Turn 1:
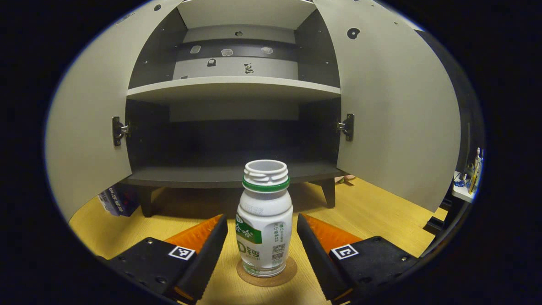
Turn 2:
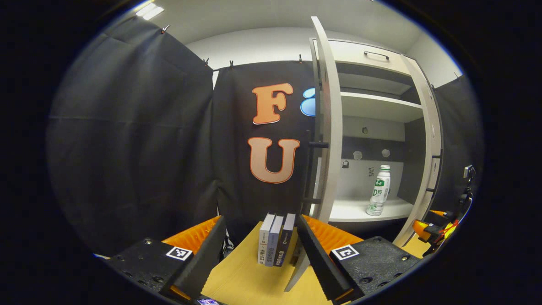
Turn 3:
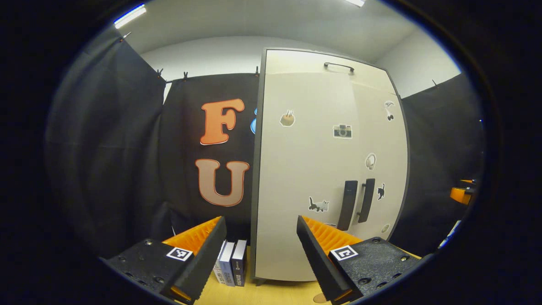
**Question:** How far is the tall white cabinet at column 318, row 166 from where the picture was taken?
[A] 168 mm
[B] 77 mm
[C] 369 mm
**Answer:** C

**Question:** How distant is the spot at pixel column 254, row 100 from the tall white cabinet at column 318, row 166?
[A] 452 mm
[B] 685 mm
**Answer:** B

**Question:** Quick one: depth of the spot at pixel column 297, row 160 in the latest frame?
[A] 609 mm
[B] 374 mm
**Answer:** B

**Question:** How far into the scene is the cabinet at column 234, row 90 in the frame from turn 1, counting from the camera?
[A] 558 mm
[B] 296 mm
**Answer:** B

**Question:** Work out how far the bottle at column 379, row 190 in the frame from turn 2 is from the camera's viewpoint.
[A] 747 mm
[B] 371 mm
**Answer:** B

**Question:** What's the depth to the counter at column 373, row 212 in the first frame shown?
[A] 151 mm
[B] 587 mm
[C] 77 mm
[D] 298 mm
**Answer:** D

